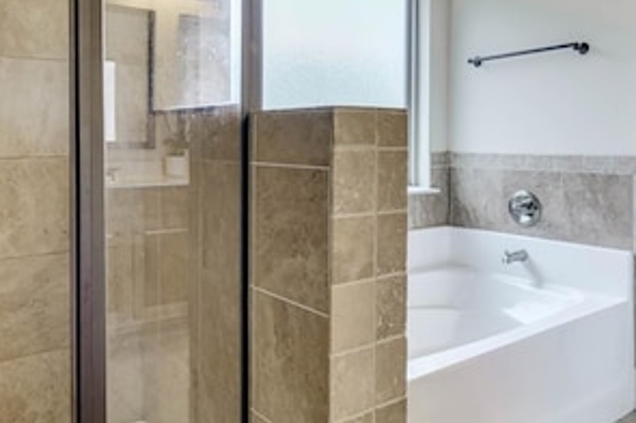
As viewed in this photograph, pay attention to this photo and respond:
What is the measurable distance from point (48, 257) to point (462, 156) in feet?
6.69

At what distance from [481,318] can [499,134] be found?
0.92 meters

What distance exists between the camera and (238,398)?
170cm

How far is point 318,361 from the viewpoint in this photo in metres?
1.38

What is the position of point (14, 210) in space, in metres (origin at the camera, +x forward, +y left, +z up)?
(2.01, 1.01, 0.02)

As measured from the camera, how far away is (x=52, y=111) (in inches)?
80.1

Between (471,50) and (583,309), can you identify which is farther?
(471,50)

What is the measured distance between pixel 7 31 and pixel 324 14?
1382 millimetres

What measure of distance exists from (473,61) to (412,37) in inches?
14.6

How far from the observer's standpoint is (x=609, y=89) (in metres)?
2.38

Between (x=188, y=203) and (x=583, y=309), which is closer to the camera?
(x=188, y=203)

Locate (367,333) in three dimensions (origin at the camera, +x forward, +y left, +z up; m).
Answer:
(1.39, -0.12, -0.28)

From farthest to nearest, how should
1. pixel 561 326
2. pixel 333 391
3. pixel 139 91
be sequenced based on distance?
1. pixel 561 326
2. pixel 139 91
3. pixel 333 391

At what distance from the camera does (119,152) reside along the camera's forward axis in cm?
155

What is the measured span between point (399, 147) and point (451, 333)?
1629 millimetres

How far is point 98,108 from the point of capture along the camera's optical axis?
1.37 metres

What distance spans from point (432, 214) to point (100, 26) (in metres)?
2.13

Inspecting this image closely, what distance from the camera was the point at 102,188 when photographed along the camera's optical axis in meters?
1.42

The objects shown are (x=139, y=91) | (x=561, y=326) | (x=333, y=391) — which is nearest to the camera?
(x=333, y=391)

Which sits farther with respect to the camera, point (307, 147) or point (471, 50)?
point (471, 50)

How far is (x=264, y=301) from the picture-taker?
157 cm

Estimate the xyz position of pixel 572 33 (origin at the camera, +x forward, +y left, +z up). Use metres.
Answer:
(2.48, -1.17, 0.82)

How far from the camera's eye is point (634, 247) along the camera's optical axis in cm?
237
